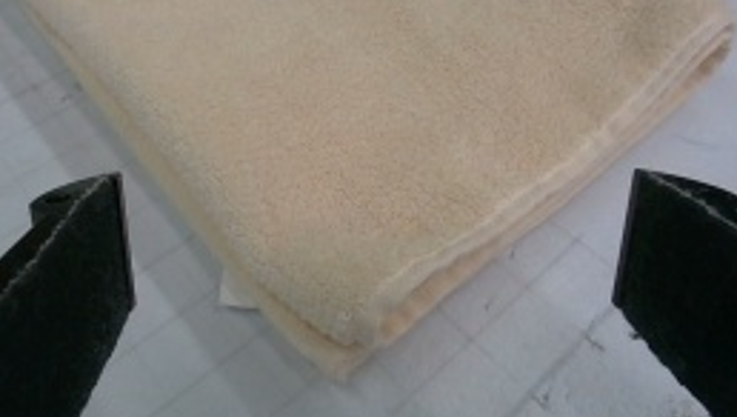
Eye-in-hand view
(1) Distance between the spot at x=715, y=224 and the spot at x=95, y=318 please
Report lengths in inches.
Solution: approximately 3.4 in
(2) How much deeper does the spot at x=361, y=144 sit in the image than the spot at x=715, y=224? Report lengths in inches.
Solution: approximately 3.8 in
(3) What distance is the spot at x=44, y=381 from the camera at? Report lengths in inches.
Solution: approximately 2.9 in
(4) From this vantage point, how far off is the spot at x=338, y=121? Report lengths in inches.
Solution: approximately 7.3 in
(5) What depth does the camera see the spot at x=309, y=147 at? Report lengths in inches.
Solution: approximately 7.1 in
(6) distance from camera to the spot at x=95, y=318? Report lengths in inches.
Solution: approximately 3.4 in
(7) What distance is the spot at x=169, y=24 from the camera at? Report lengths in inches.
Solution: approximately 8.0 in
(8) Between the spot at x=338, y=121 and the spot at x=309, y=147, what's the distance? Report lengths in inches.
Solution: approximately 0.5 in
